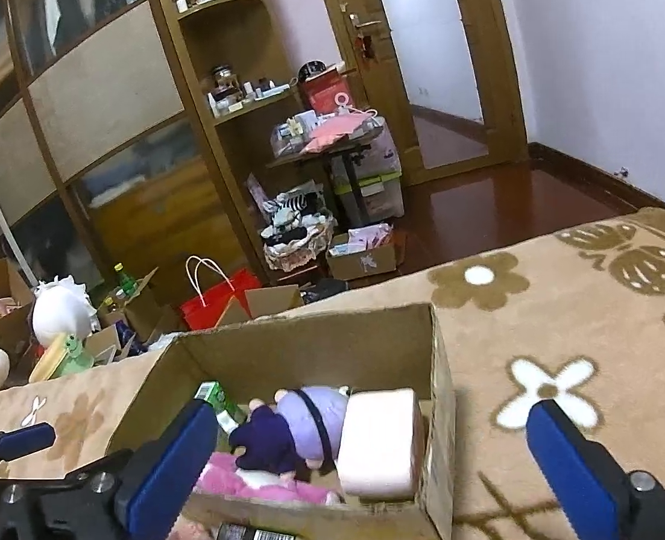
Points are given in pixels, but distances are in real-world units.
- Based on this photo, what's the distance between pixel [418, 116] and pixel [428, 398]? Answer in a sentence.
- A straight line from pixel [418, 116] to pixel [428, 398] would be 1.85 metres long.
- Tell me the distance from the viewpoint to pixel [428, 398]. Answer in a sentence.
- In camera coordinates, pixel [428, 398] has a depth of 0.29 metres.
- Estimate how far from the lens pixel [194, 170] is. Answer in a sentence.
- The camera's distance to pixel [194, 170] comes out to 1.35 metres.
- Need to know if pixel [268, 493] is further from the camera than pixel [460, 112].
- No.
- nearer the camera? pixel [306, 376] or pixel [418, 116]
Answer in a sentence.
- Checking pixel [306, 376] against pixel [418, 116], the one with less depth is pixel [306, 376].
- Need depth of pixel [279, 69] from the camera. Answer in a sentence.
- From the lens, pixel [279, 69] is about 1.35 metres away.
